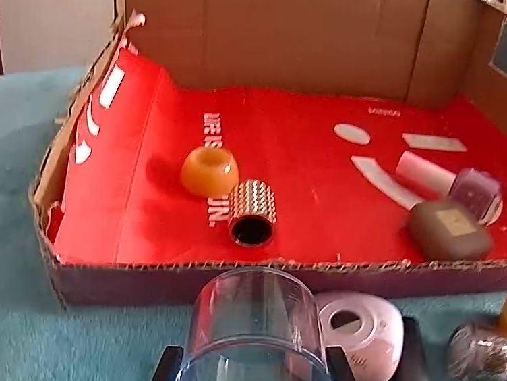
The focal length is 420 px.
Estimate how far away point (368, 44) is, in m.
0.357
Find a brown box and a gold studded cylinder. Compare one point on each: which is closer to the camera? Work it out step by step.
Brown box: pixel (230, 18), depth: about 33.0 cm
Gold studded cylinder: pixel (253, 213), depth: about 21.5 cm
Comparison: 21.5 < 33.0
Closer: gold studded cylinder
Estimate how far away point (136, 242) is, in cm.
20.9
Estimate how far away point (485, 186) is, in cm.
24.7
